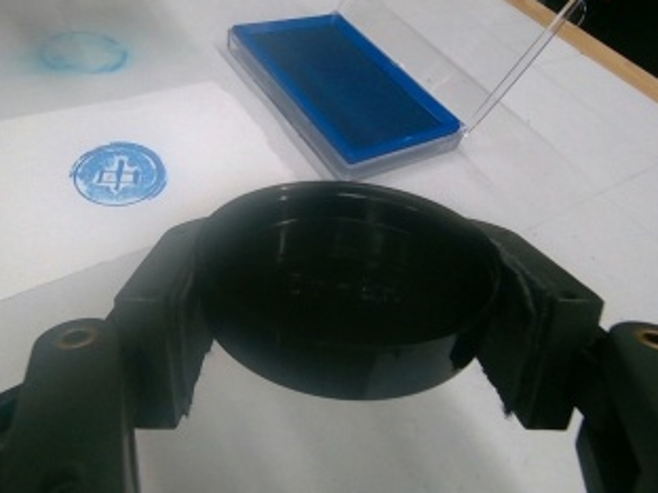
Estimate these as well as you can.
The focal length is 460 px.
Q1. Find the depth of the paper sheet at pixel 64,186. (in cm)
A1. Approximately 21cm

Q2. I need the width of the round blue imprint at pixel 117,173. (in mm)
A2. Approximately 42mm

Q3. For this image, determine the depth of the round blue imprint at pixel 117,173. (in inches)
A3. Approximately 9in

